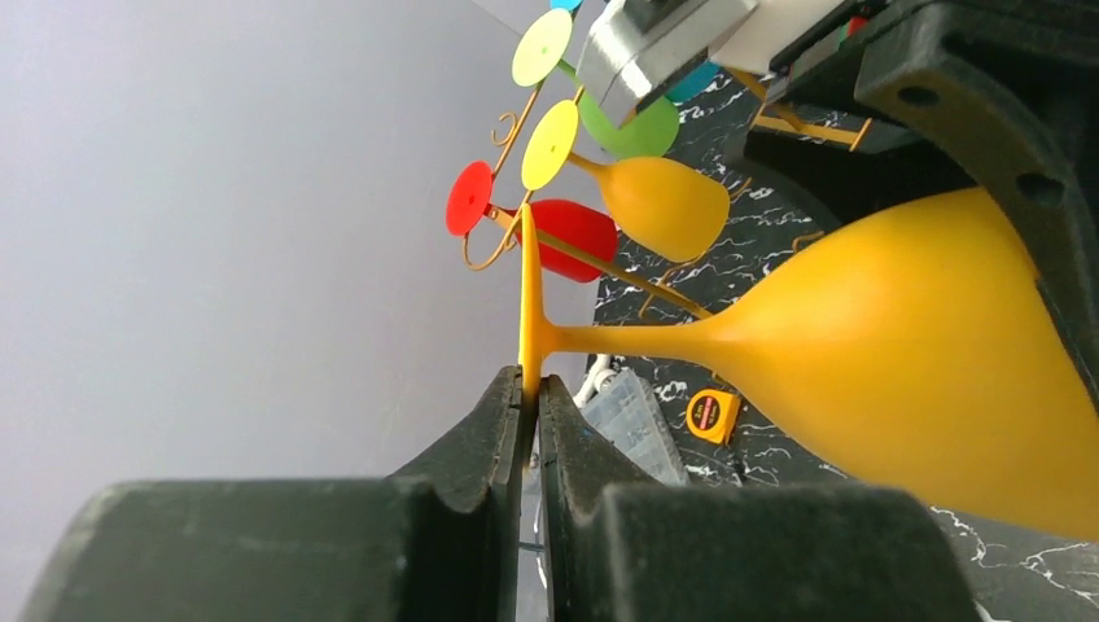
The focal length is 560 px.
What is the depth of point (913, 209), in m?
0.152
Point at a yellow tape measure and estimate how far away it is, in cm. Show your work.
Position in the image: (716, 404)
Edges: (703, 438), (719, 391)
Span in the image = √((719 − 703)² + (438 − 391)²) = 50 px
Physical span ≈ 5.5 cm
Distance from the camera = focal length × physical span / span in the image = 560 × 5.5 / 50 = 61.6 cm
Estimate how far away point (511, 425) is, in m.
0.107
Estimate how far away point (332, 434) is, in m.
0.650
